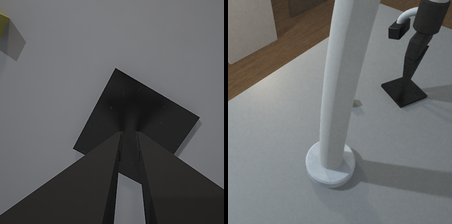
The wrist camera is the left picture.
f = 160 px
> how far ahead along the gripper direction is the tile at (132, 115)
Moving straight along its axis, the tool tip reaches the level of the tile at (132, 115) after 0.3 in.
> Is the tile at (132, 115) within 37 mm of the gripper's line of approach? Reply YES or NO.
YES.
